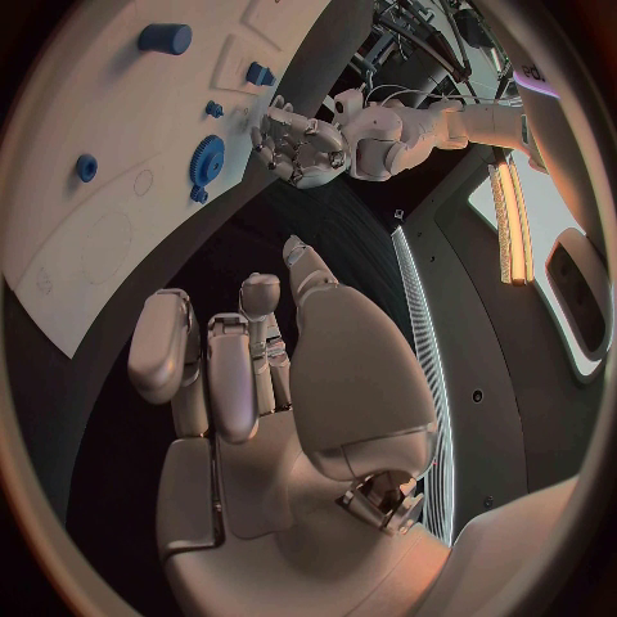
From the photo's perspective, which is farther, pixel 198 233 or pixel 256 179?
pixel 256 179

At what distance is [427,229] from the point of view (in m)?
2.142

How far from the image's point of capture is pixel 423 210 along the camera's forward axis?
2.378 m

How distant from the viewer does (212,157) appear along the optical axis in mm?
177

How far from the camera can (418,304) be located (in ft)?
5.979

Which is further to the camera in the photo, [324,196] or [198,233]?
[324,196]

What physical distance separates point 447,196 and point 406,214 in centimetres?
92.7

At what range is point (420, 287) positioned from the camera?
74.70 inches

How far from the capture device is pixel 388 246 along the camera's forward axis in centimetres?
253.3

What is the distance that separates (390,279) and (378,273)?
267 millimetres

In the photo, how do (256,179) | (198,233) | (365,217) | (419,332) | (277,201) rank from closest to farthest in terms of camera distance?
(198,233) < (256,179) < (277,201) < (419,332) < (365,217)

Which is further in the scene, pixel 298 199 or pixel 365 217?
pixel 365 217

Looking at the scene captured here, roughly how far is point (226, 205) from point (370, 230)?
2.276 metres

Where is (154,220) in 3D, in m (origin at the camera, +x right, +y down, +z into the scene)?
(-0.184, -0.087, 0.159)

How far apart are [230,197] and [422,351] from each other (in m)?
1.904

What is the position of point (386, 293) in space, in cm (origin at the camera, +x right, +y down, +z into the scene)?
(85.6, -11.9, 166.3)

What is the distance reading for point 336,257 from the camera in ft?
4.389

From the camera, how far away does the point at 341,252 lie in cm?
142.1

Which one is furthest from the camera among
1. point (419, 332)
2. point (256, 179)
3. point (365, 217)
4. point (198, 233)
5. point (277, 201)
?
point (365, 217)

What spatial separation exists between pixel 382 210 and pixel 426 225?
3.047 ft

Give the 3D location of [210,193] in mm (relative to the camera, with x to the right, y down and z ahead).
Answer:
(-163, -162, 255)

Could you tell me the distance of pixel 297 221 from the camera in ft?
4.005

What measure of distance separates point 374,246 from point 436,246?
0.888 metres
